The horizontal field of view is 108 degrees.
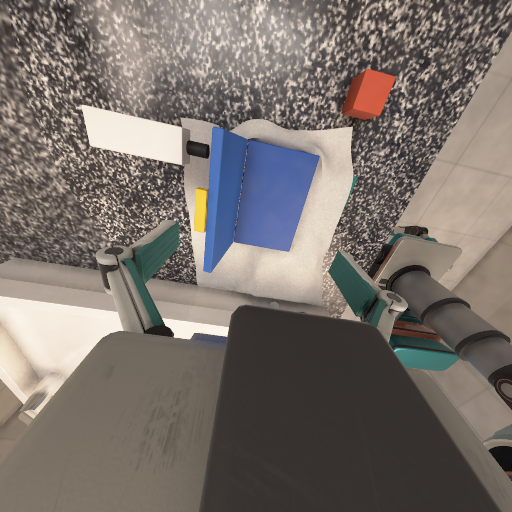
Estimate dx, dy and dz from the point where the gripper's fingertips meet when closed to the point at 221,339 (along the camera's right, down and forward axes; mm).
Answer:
(-14, 34, -114)

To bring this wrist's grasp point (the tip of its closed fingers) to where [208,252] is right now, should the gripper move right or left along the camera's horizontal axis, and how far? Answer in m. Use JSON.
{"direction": "left", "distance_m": 0.076}

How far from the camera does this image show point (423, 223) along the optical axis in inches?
52.63

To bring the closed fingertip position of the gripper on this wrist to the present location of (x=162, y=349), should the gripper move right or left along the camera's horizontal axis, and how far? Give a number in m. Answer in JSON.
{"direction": "left", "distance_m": 0.026}

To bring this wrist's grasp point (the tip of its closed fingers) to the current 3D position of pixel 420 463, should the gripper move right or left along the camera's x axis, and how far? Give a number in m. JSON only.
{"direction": "right", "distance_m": 0.016}

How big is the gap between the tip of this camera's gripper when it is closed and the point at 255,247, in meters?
0.29

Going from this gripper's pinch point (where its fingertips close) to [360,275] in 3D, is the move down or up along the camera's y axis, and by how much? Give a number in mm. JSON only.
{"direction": "down", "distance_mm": 22}

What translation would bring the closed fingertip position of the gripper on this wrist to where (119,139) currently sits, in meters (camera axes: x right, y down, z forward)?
(-0.194, -0.156, 0.087)

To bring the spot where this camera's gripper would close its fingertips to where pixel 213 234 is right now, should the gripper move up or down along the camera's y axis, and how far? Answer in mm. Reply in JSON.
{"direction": "up", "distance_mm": 24}

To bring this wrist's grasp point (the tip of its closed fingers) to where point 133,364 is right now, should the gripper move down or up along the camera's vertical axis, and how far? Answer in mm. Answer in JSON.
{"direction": "down", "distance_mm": 32}

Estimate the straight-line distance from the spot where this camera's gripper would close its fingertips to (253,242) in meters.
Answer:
0.24

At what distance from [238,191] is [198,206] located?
116 millimetres

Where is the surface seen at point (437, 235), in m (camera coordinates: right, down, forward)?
(1.357, -0.153, 1.382)

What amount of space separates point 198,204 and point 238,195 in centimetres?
12.1

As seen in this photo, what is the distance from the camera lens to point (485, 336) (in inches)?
22.32

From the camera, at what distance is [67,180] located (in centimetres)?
40.9

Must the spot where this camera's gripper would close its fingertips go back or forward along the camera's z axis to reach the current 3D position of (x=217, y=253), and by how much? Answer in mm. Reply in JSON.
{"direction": "forward", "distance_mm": 137}

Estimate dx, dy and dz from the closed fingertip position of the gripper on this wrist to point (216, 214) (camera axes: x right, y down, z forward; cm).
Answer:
(-5.7, -5.0, 8.2)

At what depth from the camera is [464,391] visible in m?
1.44

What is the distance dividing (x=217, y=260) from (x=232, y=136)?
0.18 meters
